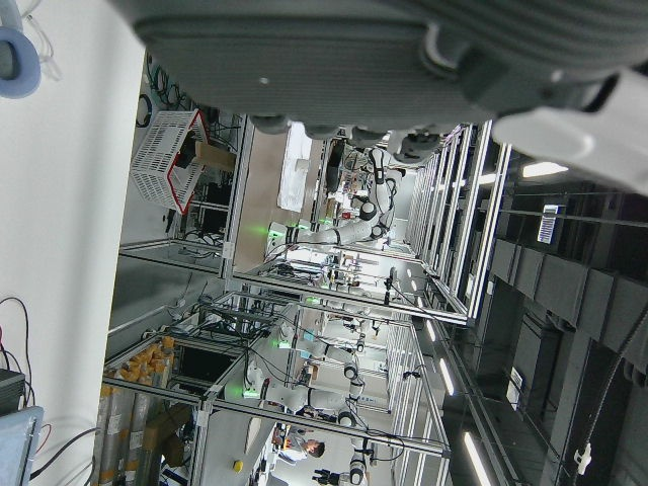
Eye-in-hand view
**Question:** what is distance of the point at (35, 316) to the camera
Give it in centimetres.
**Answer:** 92.1 centimetres

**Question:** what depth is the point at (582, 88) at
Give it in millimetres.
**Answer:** 87 millimetres

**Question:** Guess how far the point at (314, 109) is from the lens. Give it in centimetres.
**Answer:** 11.1 centimetres

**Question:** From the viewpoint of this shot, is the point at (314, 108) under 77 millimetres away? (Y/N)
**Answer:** N

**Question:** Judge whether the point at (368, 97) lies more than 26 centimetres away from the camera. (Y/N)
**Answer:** N

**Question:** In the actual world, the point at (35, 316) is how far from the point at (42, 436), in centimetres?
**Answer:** 26.1 centimetres

